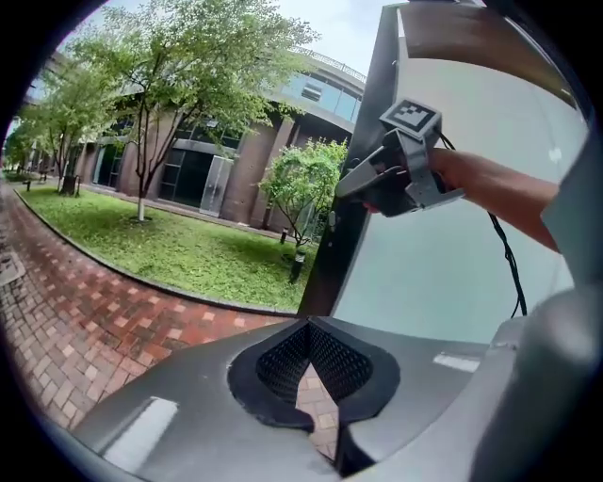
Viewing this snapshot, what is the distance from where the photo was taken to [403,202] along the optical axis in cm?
15.9

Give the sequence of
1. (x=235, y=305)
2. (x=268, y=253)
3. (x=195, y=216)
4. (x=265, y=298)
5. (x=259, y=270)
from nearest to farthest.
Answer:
1. (x=235, y=305)
2. (x=265, y=298)
3. (x=259, y=270)
4. (x=268, y=253)
5. (x=195, y=216)

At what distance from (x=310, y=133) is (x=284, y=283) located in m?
6.32

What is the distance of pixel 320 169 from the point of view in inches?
86.64

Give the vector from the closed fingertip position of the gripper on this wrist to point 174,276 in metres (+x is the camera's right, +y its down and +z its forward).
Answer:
(-1.524, 0.354, 1.196)

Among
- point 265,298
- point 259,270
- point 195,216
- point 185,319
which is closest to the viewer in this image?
point 185,319

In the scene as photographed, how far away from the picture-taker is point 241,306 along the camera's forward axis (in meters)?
1.29

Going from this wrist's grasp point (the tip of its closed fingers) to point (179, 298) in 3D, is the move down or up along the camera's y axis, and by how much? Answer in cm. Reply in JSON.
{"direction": "down", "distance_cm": 51.1}

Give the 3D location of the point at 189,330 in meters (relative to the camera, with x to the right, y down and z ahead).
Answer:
(-0.900, 0.707, 0.832)

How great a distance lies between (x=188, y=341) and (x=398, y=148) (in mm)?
1420

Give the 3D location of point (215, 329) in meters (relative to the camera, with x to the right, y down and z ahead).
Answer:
(-0.737, 0.730, 0.961)

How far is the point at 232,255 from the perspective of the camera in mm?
2429

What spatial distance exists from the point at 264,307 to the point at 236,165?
19.689 feet

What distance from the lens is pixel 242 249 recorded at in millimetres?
2859

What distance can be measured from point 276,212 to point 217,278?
4671 mm

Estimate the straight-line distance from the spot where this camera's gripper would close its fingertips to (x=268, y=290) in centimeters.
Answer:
181.8

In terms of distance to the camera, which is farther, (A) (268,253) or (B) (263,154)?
(B) (263,154)

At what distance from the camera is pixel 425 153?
11.1cm

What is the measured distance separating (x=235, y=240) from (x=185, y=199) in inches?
172.99

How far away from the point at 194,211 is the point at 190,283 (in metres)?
5.54

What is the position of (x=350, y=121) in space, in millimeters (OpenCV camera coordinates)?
(2122, -5417, 5093)

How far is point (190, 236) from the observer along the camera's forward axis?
253.7cm

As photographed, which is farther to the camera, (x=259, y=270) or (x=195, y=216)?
(x=195, y=216)

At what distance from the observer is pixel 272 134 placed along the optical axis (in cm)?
513.6

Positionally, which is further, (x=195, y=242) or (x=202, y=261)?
(x=195, y=242)

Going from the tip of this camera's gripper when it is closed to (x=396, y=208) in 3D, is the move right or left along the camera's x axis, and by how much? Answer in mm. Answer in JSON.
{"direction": "right", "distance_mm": 116}

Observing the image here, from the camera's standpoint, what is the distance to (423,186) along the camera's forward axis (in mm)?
126
